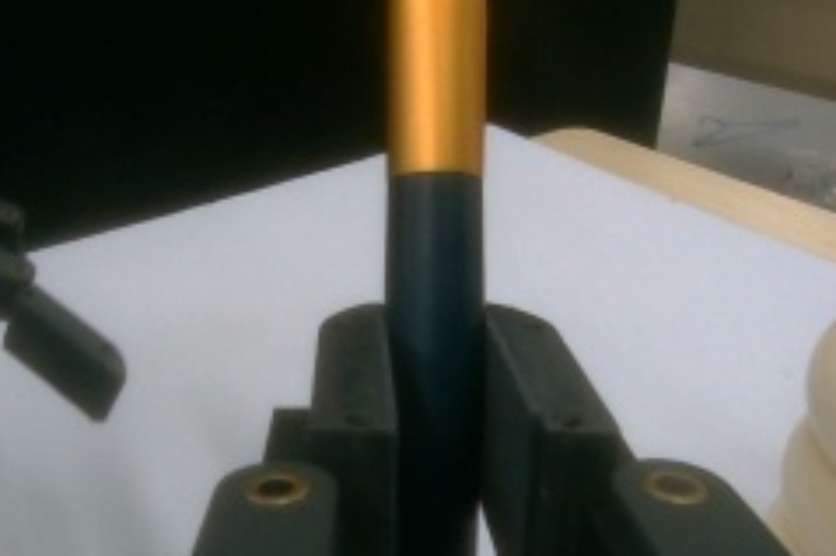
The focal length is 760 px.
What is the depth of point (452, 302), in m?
0.087
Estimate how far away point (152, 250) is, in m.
0.489
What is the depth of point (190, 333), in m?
0.403
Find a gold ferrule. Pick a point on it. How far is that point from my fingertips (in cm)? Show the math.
Where the fingertips would meet: pixel (419, 363), depth ≈ 11.2 cm
Gold ferrule: pixel (435, 89), depth ≈ 8.5 cm
Ahead = object depth − fingertip depth = 8.5 − 11.2 = -2.7 cm
Right of the fingertips ≈ 0.0 cm
Down from the fingertips ≈ -3.2 cm
Distance = √(ahead² + right² + down²) = √((-2.7)² + 0.0² + (-3.2)²) = 4.2 cm
